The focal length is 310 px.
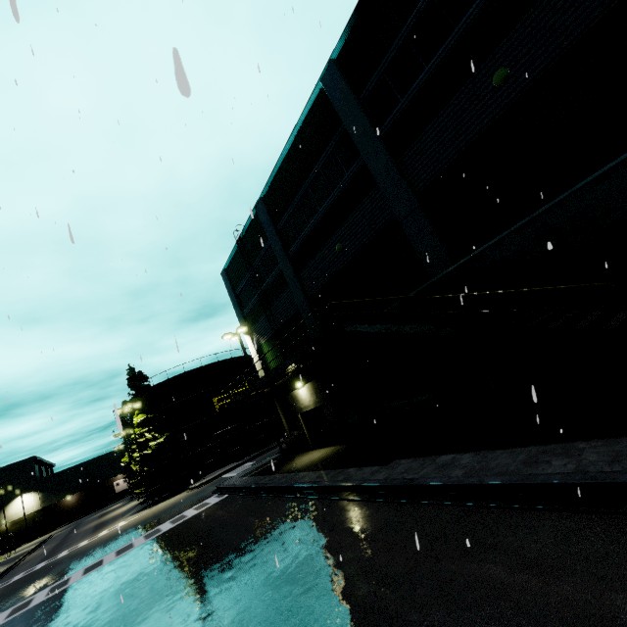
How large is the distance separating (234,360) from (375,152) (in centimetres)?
3520

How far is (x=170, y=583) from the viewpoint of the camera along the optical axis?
30.7ft

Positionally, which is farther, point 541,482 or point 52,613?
point 52,613

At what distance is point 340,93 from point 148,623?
58.7ft

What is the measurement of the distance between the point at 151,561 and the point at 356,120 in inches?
758

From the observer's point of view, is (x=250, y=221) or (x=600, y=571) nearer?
(x=600, y=571)

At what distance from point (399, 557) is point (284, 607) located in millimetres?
2304

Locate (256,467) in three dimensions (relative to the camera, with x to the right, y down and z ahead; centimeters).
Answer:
(-432, 1162, 2361)

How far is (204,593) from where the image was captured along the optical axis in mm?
7770

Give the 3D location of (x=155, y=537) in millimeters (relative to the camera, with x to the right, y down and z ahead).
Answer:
(-8367, 11838, 16578)

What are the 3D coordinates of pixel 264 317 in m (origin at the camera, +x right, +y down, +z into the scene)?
(-3.43, 0.31, 21.72)

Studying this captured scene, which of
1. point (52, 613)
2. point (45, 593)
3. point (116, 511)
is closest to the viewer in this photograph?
point (52, 613)

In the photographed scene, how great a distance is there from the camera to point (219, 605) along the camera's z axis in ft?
22.5

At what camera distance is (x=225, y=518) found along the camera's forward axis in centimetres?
1395

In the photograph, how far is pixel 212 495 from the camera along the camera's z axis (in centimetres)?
2192

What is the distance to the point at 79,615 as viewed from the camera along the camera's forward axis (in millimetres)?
10039

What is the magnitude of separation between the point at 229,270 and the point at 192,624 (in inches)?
826

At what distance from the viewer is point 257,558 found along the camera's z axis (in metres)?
8.38

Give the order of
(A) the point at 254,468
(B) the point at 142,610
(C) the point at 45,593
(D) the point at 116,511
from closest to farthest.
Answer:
(B) the point at 142,610, (C) the point at 45,593, (A) the point at 254,468, (D) the point at 116,511

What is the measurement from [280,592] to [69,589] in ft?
46.8

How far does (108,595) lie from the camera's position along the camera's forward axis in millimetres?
10789

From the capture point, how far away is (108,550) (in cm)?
1886

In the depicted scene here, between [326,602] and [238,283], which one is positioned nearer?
[326,602]
